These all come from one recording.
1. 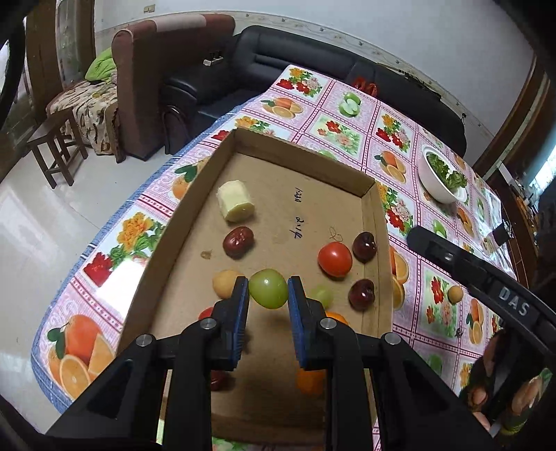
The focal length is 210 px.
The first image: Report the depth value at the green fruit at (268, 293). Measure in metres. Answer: 0.112 metres
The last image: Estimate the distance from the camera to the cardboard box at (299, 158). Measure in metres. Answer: 0.265 metres
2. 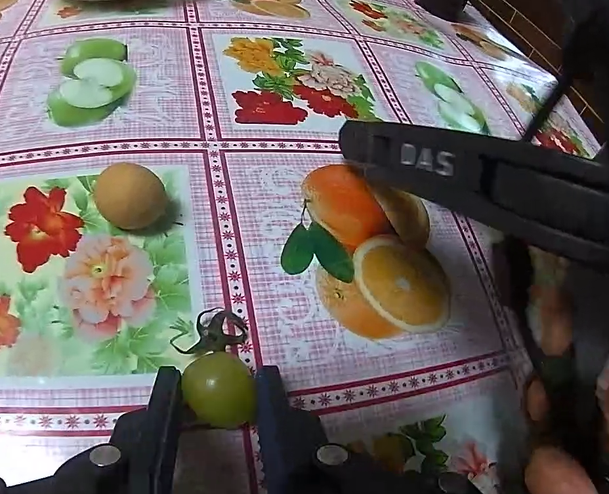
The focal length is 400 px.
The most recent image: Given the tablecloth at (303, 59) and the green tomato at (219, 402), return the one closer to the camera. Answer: the green tomato
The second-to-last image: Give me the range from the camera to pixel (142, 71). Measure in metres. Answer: 0.757 metres
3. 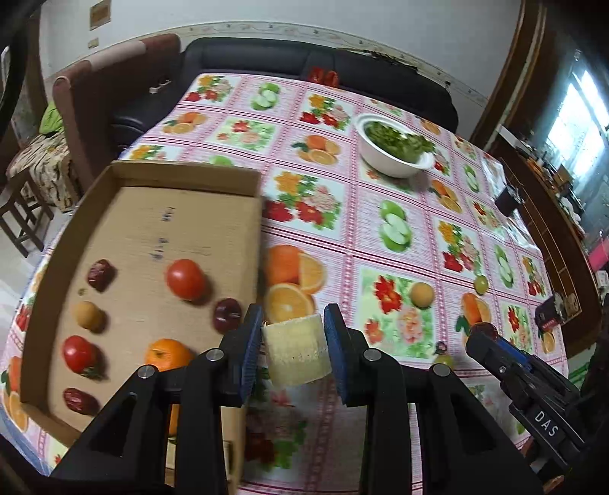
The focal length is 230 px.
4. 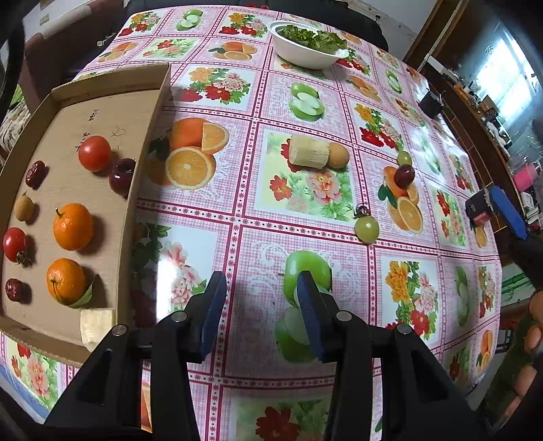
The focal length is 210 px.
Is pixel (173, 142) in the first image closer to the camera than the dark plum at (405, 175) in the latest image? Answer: no
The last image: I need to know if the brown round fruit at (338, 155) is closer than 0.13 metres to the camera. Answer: no
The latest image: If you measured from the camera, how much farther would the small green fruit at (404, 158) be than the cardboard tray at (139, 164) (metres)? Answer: 0.090 metres
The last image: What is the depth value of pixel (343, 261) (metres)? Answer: 0.164 metres
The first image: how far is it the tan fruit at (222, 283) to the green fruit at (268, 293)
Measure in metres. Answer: 0.059 metres
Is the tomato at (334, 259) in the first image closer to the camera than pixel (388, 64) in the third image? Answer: yes
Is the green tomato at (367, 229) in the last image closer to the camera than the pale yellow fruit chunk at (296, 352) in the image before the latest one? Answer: no
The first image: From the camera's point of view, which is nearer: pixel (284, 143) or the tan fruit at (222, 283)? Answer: the tan fruit at (222, 283)
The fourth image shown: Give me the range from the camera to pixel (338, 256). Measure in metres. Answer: 0.165 metres
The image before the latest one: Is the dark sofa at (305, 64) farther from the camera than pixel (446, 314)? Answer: yes
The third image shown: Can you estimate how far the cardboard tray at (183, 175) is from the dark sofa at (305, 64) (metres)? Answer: 1.262 metres
